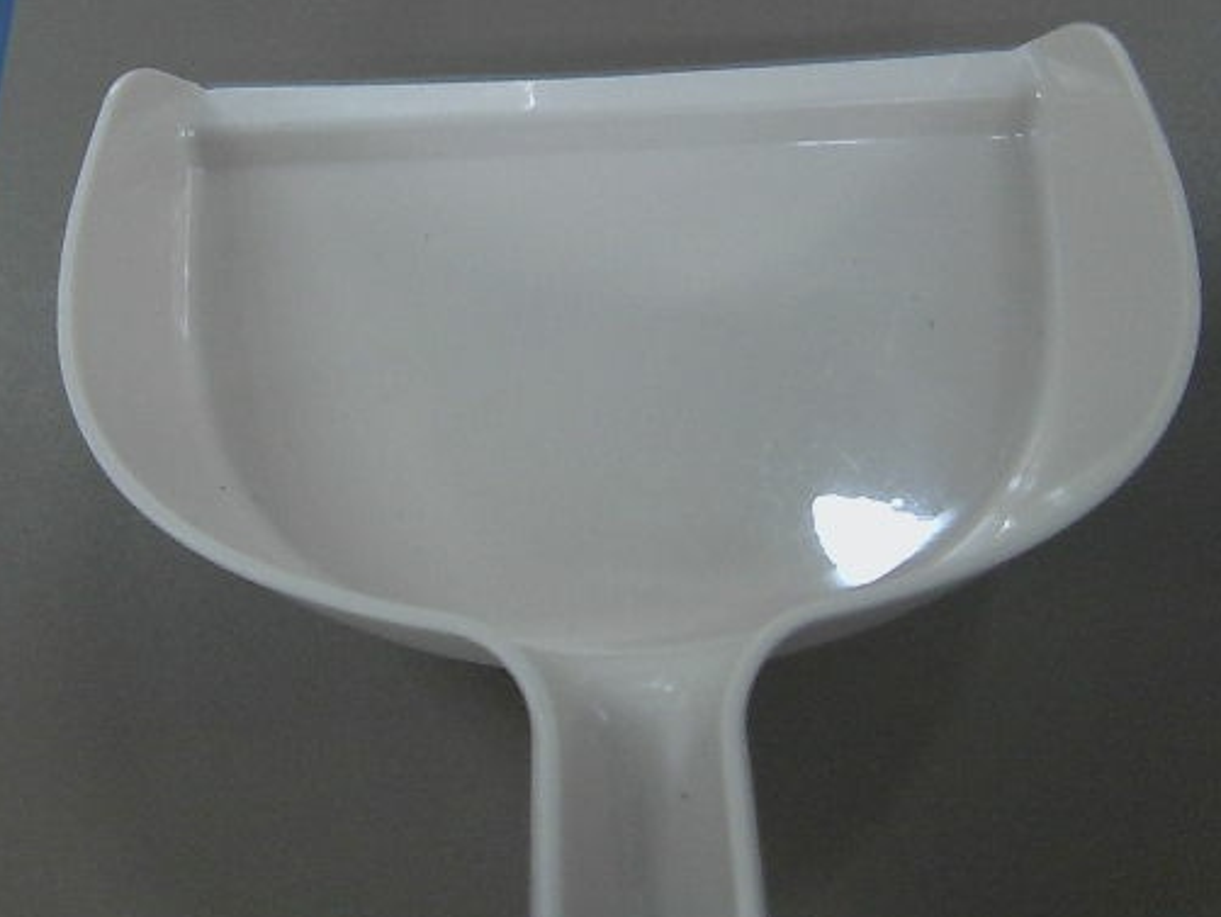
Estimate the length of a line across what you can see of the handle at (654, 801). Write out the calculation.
True size ≈ 2.8 cm
Endpoints: (532, 807), (749, 797)
Apparent size = √((749 − 532)² + (807 − 797)²) = 217 px
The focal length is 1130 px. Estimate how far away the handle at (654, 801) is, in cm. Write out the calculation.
Depth = focal length × true size / apparent size = 1130 × 2.8 / 217 = 14.6 cm
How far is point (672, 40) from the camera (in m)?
0.327
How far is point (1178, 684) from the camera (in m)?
0.255
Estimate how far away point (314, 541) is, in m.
0.248
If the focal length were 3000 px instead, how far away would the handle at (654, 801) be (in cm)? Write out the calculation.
Depth = focal length × true size / apparent size = 3000 × 2.8 / 217 = 38.7 cm
